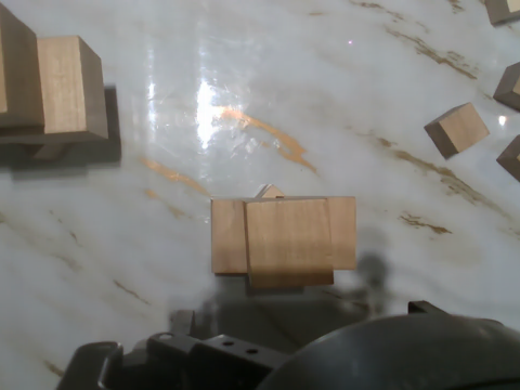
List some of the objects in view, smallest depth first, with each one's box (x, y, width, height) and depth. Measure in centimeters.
- wooden block: [245, 198, 88, 90], 28.5 cm
- wooden block: [211, 199, 36, 76], 32.7 cm
- wooden block: [327, 197, 29, 73], 32.9 cm
- wooden block: [22, 143, 48, 18], 37.7 cm
- wooden block: [256, 184, 28, 14], 37.9 cm
- wooden block: [425, 103, 65, 55], 39.5 cm

